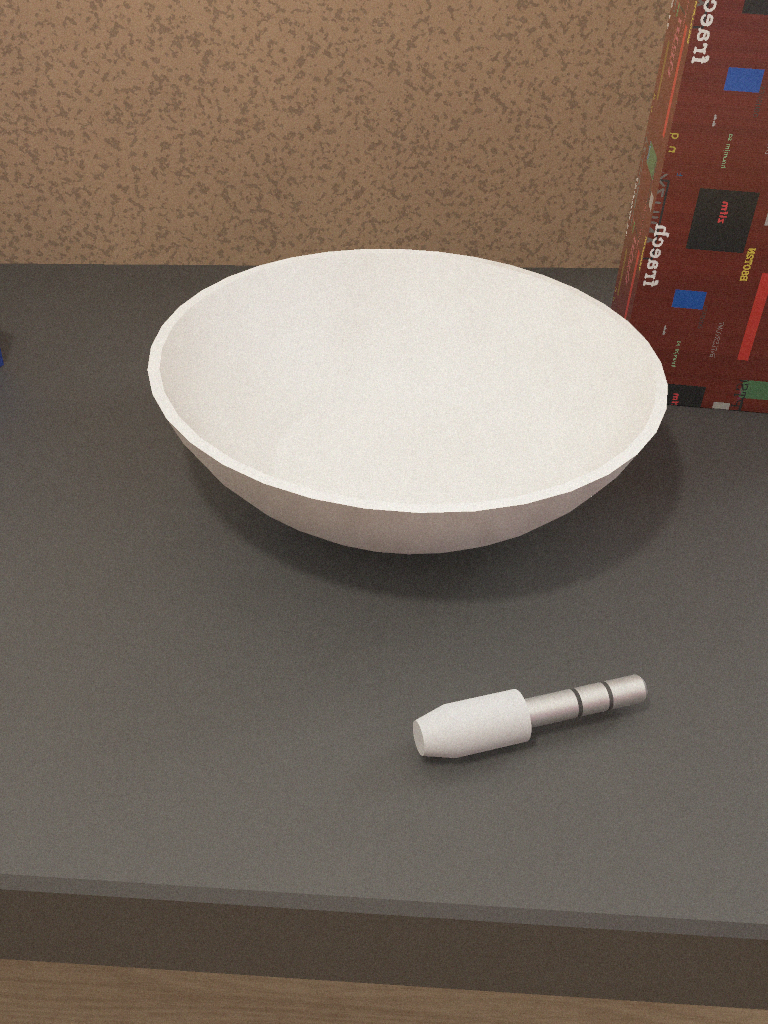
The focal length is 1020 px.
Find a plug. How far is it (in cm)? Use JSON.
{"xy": [515, 716], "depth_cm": 21.5}
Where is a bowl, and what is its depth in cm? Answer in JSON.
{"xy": [406, 395], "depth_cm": 32.6}
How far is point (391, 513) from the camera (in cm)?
22.2
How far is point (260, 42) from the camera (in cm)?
35.6
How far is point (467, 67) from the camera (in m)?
0.367
